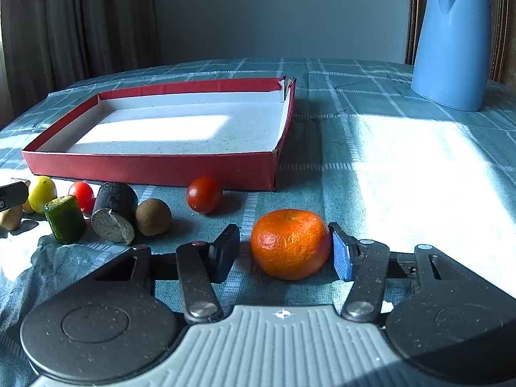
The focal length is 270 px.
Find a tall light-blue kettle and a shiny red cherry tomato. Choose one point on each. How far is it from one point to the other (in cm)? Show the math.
Tall light-blue kettle: pixel (451, 43), depth ≈ 33.8 cm
Shiny red cherry tomato: pixel (204, 195), depth ≈ 17.9 cm
Difference in the image plane ≈ 39.7 cm
Depth difference = 33.8 - 17.9 = 15.9 cm
Straight-line distance = √(difference in the image plane² + depth difference²) = √(39.7² + 15.9²) = 42.8 cm
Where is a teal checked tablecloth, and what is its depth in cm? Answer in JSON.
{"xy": [428, 179], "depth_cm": 21.4}
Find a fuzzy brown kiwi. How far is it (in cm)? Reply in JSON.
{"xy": [153, 216], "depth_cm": 15.9}
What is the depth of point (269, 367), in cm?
4.0
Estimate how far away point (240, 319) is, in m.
0.054
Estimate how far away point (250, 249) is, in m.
0.156
